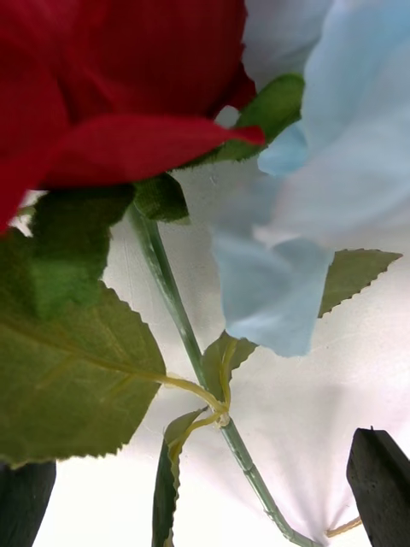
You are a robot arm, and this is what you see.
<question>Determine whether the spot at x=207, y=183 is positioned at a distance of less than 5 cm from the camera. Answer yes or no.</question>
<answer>no</answer>
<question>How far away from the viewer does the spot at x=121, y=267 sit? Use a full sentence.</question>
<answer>The camera depth at the spot at x=121, y=267 is 11 cm.</answer>
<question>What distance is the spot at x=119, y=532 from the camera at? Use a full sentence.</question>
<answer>Relative to the camera, the spot at x=119, y=532 sits at a depth of 18 cm.</answer>
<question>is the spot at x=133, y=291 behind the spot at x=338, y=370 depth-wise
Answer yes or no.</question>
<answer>no</answer>
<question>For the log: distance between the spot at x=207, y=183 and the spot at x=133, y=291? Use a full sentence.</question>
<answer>The Euclidean distance from the spot at x=207, y=183 to the spot at x=133, y=291 measures 4 cm.</answer>
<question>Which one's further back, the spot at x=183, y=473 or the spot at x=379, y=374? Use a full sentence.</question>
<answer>Between the spot at x=183, y=473 and the spot at x=379, y=374, the more distant from the lens is the spot at x=183, y=473.</answer>
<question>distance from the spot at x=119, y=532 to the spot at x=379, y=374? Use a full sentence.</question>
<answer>The straight-line distance between the spot at x=119, y=532 and the spot at x=379, y=374 is 16 cm.</answer>
